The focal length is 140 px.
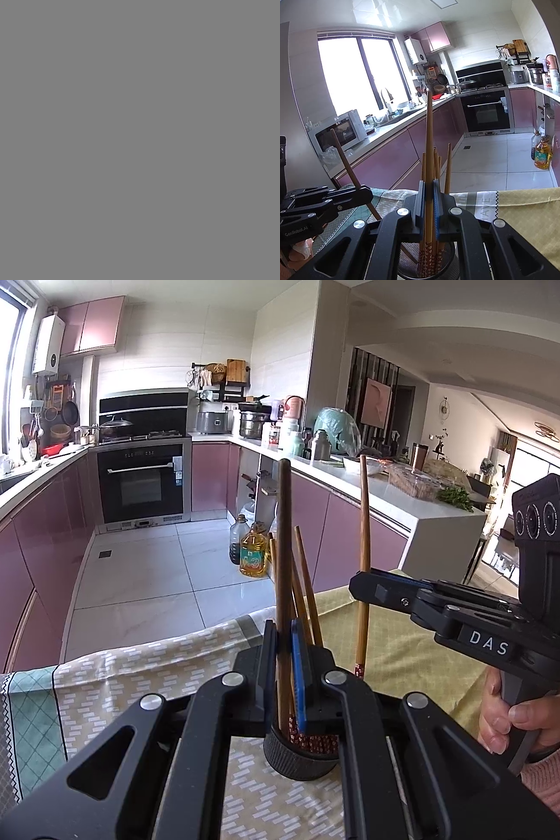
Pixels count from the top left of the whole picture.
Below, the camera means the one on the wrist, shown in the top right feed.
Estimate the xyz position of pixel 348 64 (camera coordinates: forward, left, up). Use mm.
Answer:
(1443, 920, 981)

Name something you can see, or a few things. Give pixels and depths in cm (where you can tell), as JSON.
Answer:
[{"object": "black mesh holder", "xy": [447, 275]}, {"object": "chopsticks", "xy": [429, 165], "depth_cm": 11.5}]

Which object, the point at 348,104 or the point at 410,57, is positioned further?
the point at 410,57

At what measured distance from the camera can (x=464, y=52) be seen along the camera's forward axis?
7.449 feet

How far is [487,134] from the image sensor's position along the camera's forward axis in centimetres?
223.5

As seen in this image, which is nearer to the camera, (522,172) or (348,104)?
(522,172)

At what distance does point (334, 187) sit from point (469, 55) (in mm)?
2857

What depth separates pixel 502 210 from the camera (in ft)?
0.768

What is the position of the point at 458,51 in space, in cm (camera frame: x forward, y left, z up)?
(231.4, -74.0, 177.3)

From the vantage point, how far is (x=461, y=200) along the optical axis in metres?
0.303

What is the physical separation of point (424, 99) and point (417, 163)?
1413 mm

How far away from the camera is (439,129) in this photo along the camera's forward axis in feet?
5.723

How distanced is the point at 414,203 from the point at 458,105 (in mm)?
2365

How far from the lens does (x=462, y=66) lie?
7.947 feet

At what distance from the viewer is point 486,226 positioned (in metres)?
0.063

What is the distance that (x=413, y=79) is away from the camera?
2277mm

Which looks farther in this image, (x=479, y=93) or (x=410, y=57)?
(x=410, y=57)

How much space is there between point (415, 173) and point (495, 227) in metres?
1.205
